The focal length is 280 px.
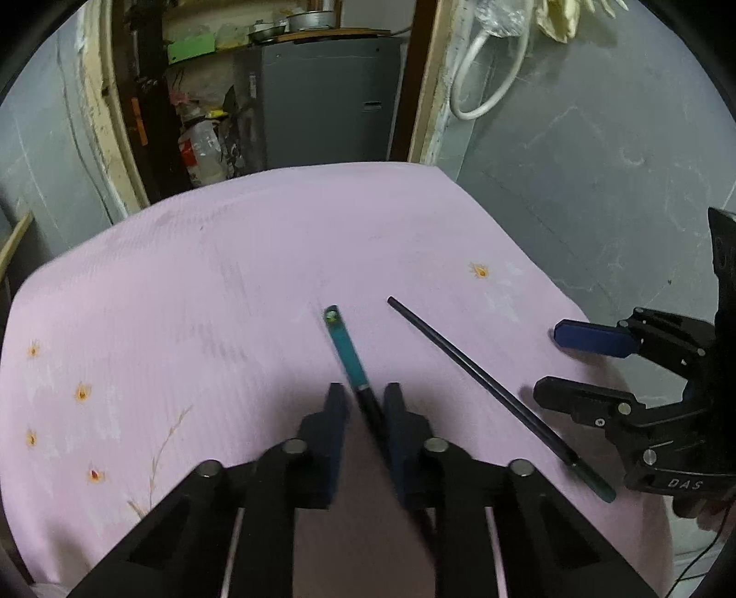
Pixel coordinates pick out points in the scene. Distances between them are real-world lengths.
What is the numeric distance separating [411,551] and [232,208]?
0.228m

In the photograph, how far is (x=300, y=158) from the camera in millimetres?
841

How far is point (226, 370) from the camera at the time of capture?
122mm

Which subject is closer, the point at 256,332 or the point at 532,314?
the point at 256,332

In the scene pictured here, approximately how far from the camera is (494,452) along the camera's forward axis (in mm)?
114

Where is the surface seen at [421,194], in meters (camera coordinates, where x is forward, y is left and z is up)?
(0.220, -0.049, 0.107)

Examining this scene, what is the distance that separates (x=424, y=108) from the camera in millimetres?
541

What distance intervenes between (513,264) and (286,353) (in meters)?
0.169

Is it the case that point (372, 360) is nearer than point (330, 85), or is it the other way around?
point (372, 360)

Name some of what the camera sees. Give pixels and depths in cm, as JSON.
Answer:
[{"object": "teal-ended chopstick", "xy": [350, 354], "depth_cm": 13.3}, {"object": "pink cloth", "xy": [193, 285], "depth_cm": 14.1}]

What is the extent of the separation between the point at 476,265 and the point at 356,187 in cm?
11.0

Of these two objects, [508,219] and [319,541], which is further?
[508,219]

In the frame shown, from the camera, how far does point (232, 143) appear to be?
3.660 ft

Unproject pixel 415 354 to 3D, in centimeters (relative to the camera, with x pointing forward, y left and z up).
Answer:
(13.9, -2.6, -1.7)

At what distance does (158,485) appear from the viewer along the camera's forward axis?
86 mm

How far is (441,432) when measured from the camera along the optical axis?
0.118 m

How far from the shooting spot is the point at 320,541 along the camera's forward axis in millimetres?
87

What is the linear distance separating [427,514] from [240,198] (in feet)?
0.744
